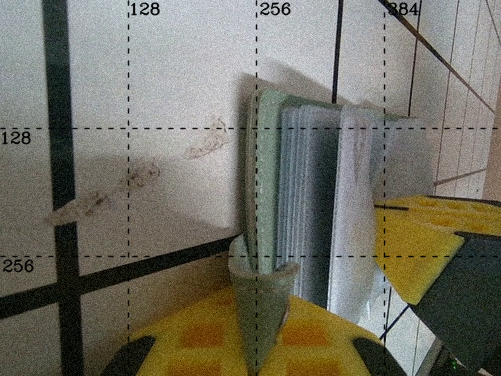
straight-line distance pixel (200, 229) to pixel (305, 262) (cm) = 3.7
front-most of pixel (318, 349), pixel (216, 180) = pixel (318, 349)
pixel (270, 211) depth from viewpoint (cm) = 9.3
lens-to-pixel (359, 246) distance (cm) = 11.5
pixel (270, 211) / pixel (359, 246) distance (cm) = 4.3
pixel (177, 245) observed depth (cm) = 7.7
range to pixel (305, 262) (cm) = 9.9
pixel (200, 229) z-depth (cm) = 8.2
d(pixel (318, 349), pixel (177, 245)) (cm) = 4.0
